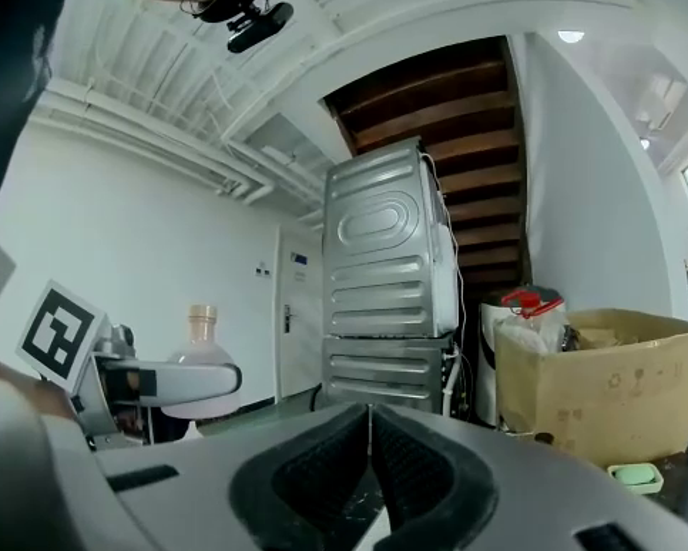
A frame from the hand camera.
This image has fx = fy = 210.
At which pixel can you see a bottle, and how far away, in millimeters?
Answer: (201, 343), 178 millimeters
